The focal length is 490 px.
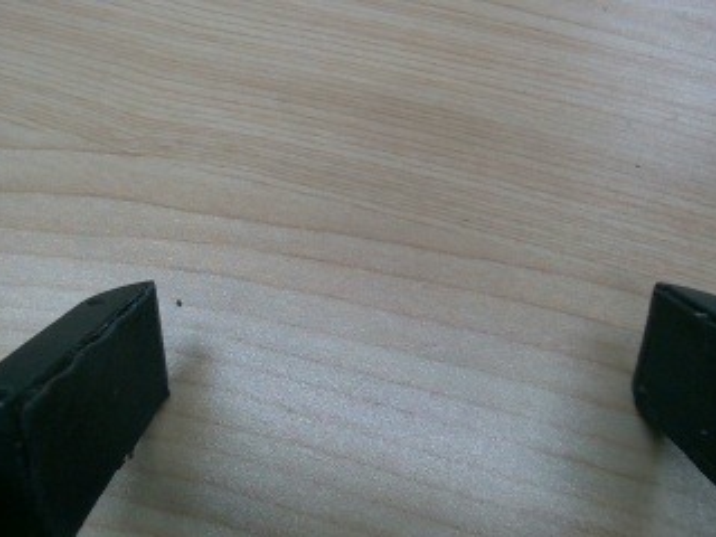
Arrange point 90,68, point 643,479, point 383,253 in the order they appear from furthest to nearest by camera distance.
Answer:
point 90,68, point 383,253, point 643,479

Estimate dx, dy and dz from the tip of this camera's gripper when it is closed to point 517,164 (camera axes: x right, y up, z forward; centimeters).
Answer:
(3.1, 3.2, 0.8)

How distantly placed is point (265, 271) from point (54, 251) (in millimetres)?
49

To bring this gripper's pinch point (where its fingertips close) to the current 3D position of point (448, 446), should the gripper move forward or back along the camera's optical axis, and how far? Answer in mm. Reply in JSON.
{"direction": "back", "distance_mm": 22}

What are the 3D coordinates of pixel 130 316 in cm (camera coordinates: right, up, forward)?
(-3.4, -0.7, 7.3)

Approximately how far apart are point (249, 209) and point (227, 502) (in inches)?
2.46

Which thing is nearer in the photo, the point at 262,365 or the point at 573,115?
the point at 262,365

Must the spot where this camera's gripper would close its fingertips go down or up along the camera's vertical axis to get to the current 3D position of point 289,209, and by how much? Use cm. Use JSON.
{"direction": "up", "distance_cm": 2.0}

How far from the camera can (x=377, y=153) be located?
0.400ft

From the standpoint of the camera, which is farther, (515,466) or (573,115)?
(573,115)

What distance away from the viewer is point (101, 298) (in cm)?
7.5

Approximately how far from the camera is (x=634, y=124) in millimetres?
127

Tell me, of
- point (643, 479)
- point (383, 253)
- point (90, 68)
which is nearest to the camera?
point (643, 479)

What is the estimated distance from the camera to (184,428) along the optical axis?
0.301 feet

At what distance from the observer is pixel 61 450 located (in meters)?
0.058

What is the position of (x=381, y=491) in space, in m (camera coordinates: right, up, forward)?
(0.004, -0.040, 0.087)

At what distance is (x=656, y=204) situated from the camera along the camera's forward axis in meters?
0.115

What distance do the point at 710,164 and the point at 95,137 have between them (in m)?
0.156

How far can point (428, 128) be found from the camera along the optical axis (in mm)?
126

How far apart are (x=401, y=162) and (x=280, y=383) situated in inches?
2.40

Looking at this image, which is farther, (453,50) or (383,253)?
(453,50)

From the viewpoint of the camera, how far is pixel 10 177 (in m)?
0.119

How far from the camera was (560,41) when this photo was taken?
0.141 meters

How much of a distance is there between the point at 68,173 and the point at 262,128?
0.161 feet

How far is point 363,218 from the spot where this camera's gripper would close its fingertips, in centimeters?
1.9

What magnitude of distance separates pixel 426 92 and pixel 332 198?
0.140 feet

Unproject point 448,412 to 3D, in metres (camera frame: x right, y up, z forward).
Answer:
(0.017, -0.028, 0.093)
